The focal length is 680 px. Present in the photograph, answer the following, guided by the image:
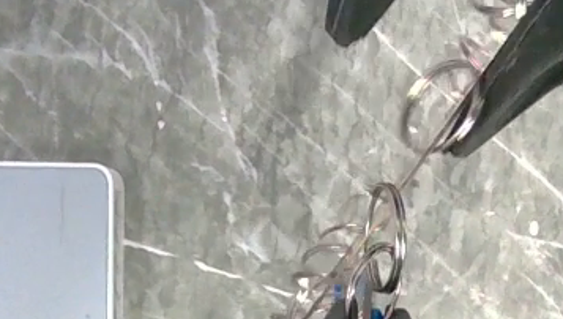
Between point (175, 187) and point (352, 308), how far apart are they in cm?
28.5

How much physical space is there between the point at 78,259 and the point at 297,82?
15.6cm

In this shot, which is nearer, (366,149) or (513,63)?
(513,63)

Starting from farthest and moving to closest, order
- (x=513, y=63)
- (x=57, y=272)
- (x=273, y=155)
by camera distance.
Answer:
(x=273, y=155)
(x=57, y=272)
(x=513, y=63)

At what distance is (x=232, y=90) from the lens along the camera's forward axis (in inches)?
16.26

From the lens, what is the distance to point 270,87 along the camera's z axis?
1.353ft

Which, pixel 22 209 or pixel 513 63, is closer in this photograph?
pixel 513 63

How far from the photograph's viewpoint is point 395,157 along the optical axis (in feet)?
1.326

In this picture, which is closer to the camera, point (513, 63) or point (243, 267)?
point (513, 63)

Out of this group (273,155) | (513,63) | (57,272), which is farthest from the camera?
(273,155)

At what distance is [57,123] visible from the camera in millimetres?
415

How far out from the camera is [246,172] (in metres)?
0.408

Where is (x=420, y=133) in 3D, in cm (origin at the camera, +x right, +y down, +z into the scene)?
(8.4, -1.6, 40.5)

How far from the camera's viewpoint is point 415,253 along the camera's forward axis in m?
0.397

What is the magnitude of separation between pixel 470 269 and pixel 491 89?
0.886ft

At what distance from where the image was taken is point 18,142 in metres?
0.415

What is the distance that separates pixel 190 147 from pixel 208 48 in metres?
0.058

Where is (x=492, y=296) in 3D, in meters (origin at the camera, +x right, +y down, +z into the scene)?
(0.127, 0.082, 0.392)

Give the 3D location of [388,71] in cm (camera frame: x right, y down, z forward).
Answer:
(6.5, -5.2, 41.0)

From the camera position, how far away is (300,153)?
0.407m

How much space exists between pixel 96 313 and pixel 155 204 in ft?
0.225

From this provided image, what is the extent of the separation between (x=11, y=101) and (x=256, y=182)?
14.2 cm

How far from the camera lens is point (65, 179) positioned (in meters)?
0.389
